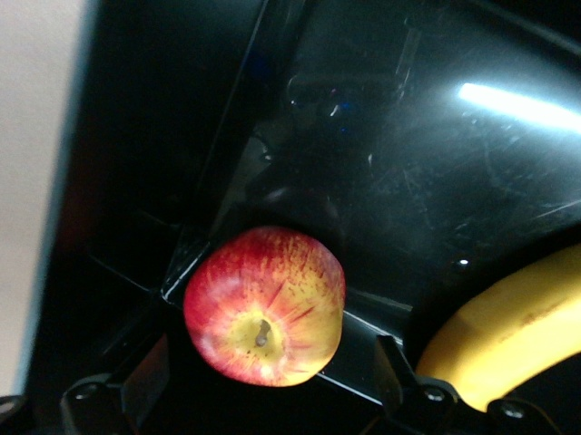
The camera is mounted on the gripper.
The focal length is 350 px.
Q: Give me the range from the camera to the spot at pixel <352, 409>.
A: 22.3 cm
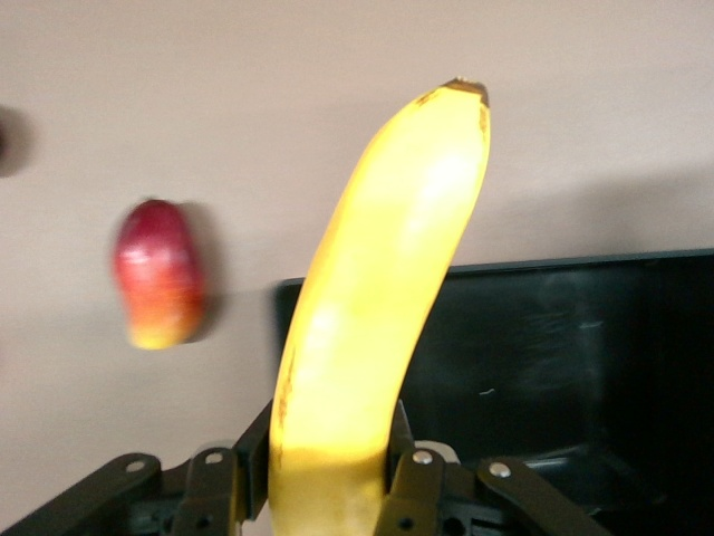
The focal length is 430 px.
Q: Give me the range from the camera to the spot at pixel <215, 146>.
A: 37.4 cm
